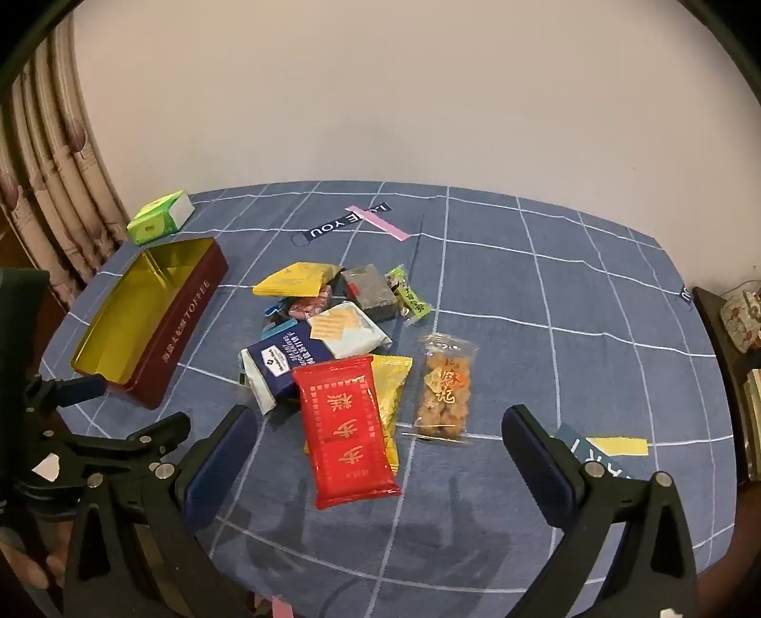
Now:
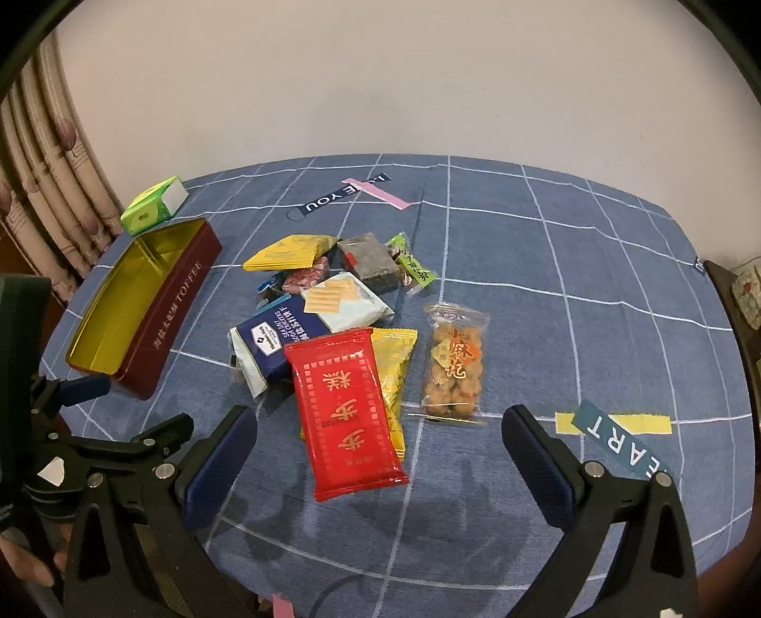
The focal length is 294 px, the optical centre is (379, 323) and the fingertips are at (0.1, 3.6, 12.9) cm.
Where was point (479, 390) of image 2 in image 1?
[466, 414]
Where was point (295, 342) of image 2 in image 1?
[302, 366]
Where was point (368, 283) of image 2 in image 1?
[369, 312]
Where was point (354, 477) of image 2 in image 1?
[351, 487]
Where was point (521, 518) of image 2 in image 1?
[500, 529]
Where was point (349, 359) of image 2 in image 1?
[351, 383]
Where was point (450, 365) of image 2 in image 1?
[441, 390]
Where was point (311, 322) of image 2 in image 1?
[317, 347]
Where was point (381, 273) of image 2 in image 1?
[381, 304]
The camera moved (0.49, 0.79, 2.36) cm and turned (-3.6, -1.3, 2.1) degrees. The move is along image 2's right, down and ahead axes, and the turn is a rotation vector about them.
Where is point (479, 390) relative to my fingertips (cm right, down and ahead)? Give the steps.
In image 1: (466, 414)
Lens distortion: small
Without the rotation = (466, 414) rotated by (3.6, 1.3, -2.1) degrees = (475, 391)
Disparity in x = 475 − 479 = -4 px, too small to triangulate
Depth ≈ 19.2 cm
Right of the camera ≈ 7.0 cm
Down from the camera ≈ 4.7 cm
From the fingertips = (right, down, depth) − fingertips = (7.0, 4.7, 19.2) − (0.1, 3.6, 12.9) = (6.9, 1.1, 6.3) cm
Is that point where the fingertips would close? no
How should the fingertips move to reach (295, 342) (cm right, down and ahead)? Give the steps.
In image 1: (302, 366)
Lens distortion: small
Without the rotation = (302, 366) rotated by (3.6, 1.3, -2.1) degrees = (311, 350)
Disparity in x = 311 − 295 = 16 px
Pixels from centre = 311 − 379 = -68 px
Depth = (focal length × move right − pixels from centre × move ahead) ÷ disparity = (294 × 0.49 − (-68) × 2.36) ÷ 16 = (144.06 − (-160.48)) ÷ 16 = 304.54 ÷ 16 = 19.0 cm
Right of the camera ≈ -5.6 cm
Down from the camera ≈ 1.3 cm
From the fingertips = (right, down, depth) − fingertips = (-5.6, 1.3, 19.0) − (0.1, 3.6, 12.9) = (-5.7, -2.3, 6.1) cm
Is that point where the fingertips would close? no
